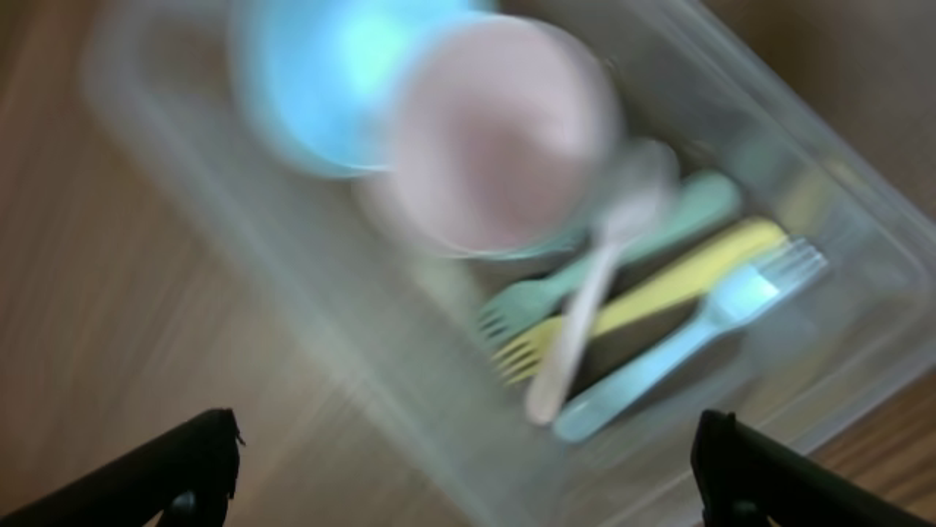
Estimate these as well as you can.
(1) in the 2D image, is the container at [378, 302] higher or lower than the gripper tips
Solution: Higher
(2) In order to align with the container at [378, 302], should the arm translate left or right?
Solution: Left
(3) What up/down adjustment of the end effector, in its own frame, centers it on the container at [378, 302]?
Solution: Down: 7.8 cm
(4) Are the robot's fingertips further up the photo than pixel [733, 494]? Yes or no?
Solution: Yes
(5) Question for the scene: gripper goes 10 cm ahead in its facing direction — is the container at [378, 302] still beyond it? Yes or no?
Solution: Yes
